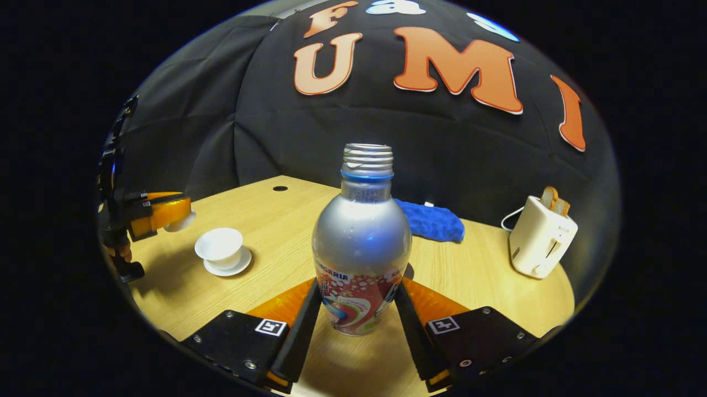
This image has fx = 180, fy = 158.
> Does the gap between the lens and point (394, 276) exceed 3 inches?
yep
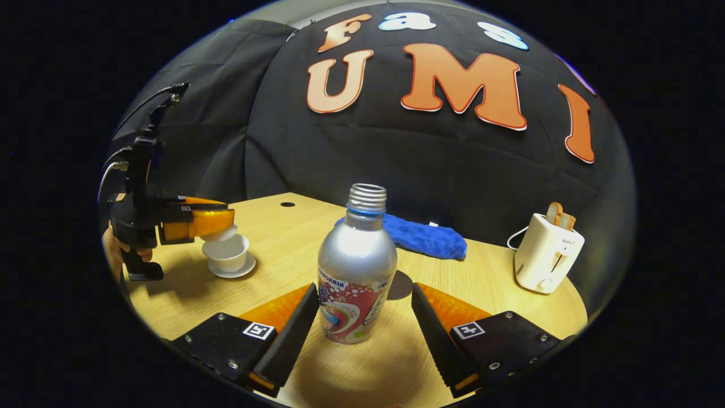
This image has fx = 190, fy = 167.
> Does the gap between the lens and point (376, 166) exceed 50 inches?
nope
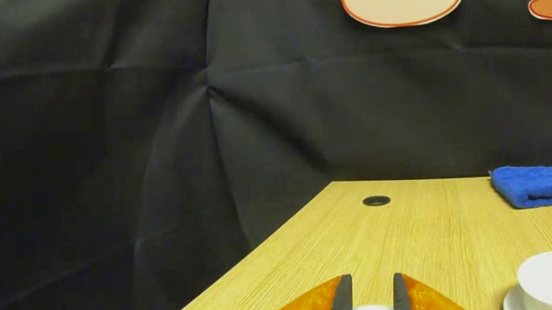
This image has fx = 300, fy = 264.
> Does the gap between the lens and point (174, 76) exceed 50 inches?
nope
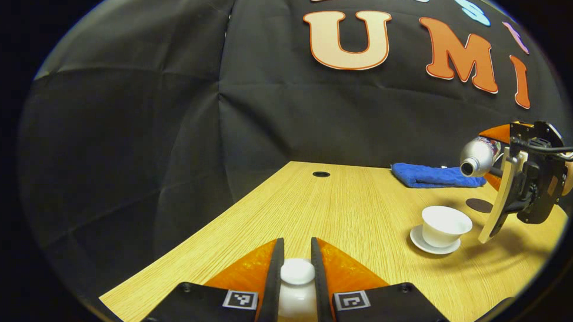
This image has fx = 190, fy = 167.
> Does the gap between the lens and point (242, 140) exceed 16 inches?
yep
